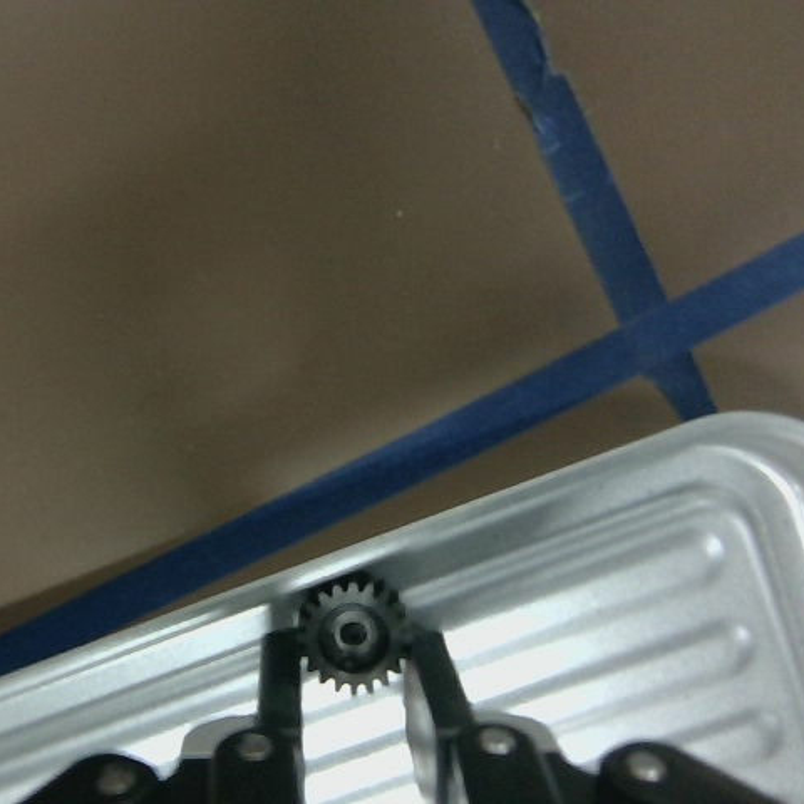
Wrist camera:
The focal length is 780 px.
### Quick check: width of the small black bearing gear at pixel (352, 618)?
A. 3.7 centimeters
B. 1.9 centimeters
B. 1.9 centimeters

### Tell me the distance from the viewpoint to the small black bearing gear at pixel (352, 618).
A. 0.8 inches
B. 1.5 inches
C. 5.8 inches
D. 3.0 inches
C. 5.8 inches

